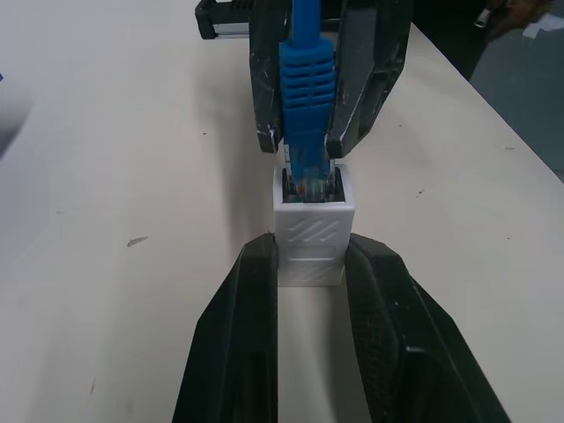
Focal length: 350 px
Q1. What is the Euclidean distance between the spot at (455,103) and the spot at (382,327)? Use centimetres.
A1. 16.7

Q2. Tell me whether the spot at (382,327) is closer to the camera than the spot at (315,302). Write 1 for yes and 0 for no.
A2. 1

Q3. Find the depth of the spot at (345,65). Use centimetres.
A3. 7.8

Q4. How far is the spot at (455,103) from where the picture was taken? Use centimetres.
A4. 19.0

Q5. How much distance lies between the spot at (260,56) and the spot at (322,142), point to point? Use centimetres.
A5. 2.8

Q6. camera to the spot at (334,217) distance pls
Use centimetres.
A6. 8.6

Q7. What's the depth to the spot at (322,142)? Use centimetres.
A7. 8.1

